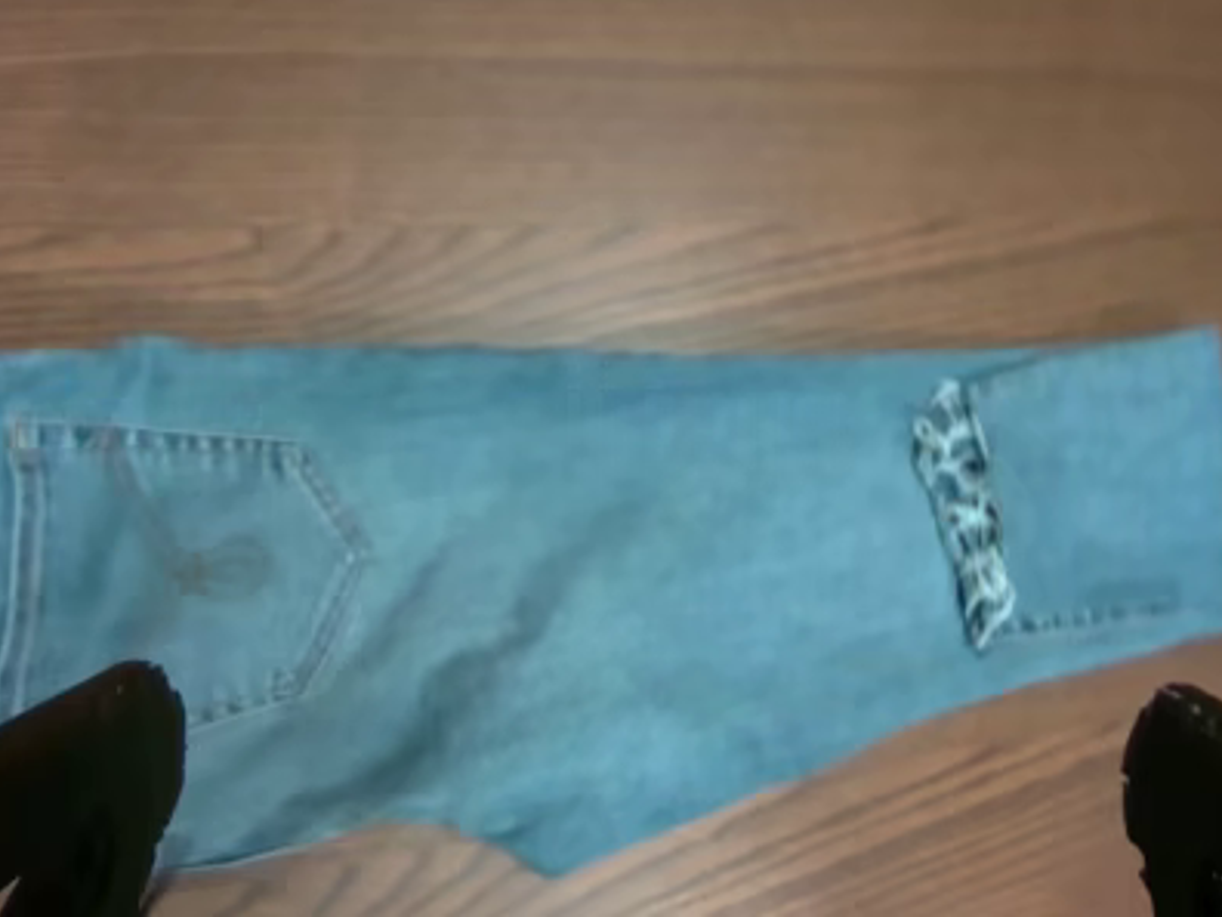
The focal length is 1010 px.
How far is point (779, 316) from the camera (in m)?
0.532
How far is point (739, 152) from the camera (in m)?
0.543
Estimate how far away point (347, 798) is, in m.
0.410
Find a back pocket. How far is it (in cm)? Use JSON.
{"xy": [186, 541], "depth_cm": 41.8}
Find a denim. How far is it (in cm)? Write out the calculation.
Pixel: (544, 591)
Endpoints: (460, 349), (463, 830)
Apparent span = √((463 − 460)² + (830 − 349)²) = 481 px
True span ≈ 21.0 cm
Depth = focal length × true span ÷ apparent span = 1010 × 21.0 ÷ 481 = 44.1 cm
